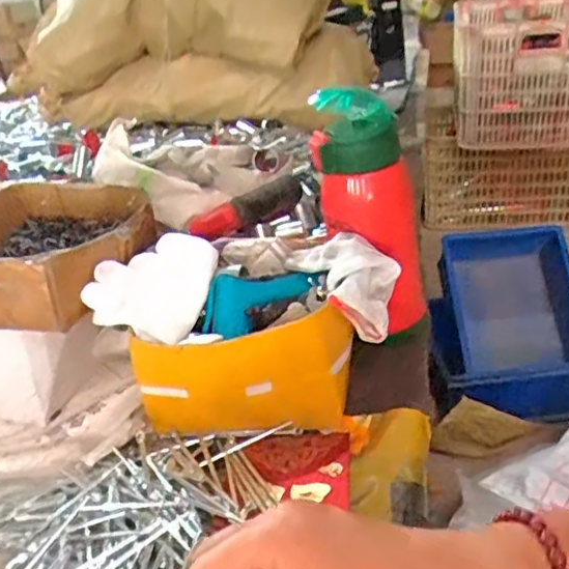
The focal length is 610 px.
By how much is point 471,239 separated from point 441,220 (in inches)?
32.16

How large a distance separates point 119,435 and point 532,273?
1055 mm

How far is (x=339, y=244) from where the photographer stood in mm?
482

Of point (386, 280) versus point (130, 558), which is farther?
point (386, 280)

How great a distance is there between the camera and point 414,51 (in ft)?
5.62

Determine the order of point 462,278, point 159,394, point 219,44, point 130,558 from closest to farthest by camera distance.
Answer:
point 130,558, point 159,394, point 219,44, point 462,278

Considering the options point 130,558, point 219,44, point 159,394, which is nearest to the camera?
point 130,558

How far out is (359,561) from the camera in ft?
0.90

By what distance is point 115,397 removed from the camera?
20.53 inches

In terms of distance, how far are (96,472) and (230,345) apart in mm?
133

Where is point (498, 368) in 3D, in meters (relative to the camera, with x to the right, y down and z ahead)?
(0.432, 0.169, 1.232)

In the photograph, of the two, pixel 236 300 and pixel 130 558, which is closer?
pixel 130 558

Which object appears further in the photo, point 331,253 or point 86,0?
point 86,0

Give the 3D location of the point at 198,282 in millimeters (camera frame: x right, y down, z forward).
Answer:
(-67, -2, 474)

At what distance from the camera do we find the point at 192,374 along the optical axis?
0.44 metres

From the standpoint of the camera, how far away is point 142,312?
0.46 m

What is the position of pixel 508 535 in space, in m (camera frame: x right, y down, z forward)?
(0.106, 0.118, 0.292)

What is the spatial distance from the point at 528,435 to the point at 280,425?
35.12 inches

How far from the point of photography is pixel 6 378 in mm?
521

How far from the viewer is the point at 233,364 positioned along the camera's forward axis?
1.411 ft

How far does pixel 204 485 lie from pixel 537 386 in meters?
1.00

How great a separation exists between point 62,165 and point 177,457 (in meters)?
0.70

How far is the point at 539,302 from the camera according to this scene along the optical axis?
1.27 metres
